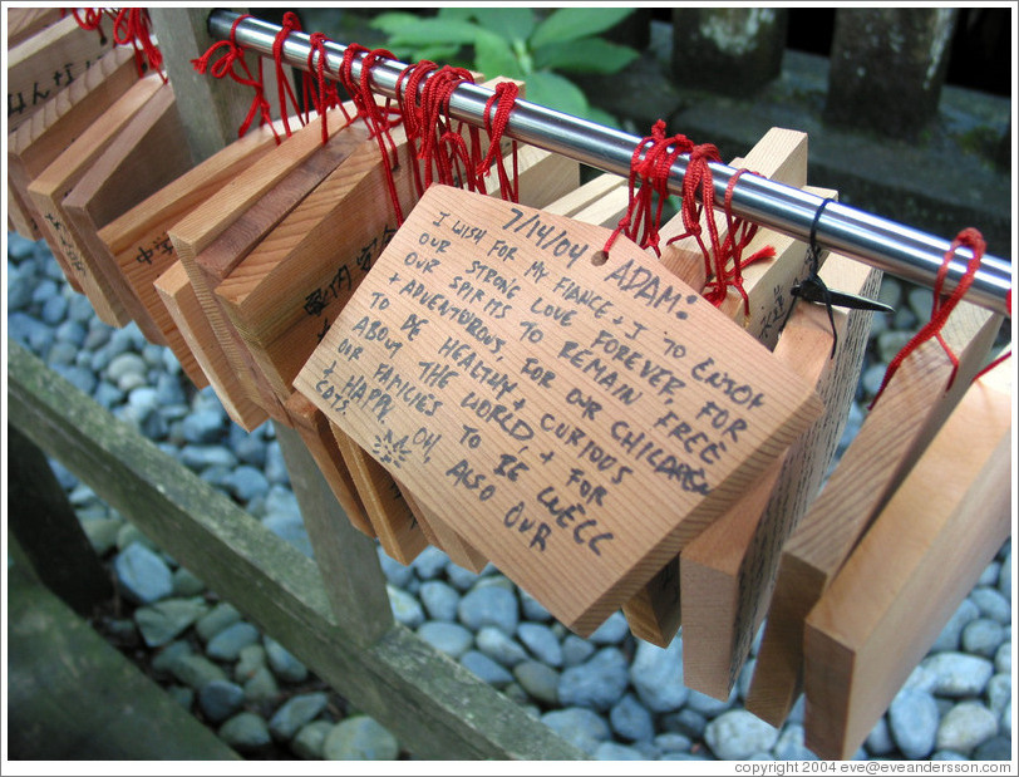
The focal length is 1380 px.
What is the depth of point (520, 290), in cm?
40.2
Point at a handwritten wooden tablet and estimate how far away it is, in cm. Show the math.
Position in the image: (552, 397)
Endpoints: (357, 295), (737, 491)
Span in the image = √((737 − 357)² + (491 − 295)²) = 428 px
Real span ≈ 12.0 cm
Distance = focal length × real span ÷ span in the image = 1380 × 12.0 ÷ 428 = 38.7 cm
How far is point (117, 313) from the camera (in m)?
0.543
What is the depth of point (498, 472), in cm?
38.9
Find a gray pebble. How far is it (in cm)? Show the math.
Position in the image: (360, 741)
Endpoints: (325, 741), (398, 743)
Span in the image = √((398 − 325)² + (743 − 741)²) = 73 px
Real span ≈ 5.2 cm
Distance = focal length × real span ÷ span in the image = 1380 × 5.2 ÷ 73 = 98.3 cm
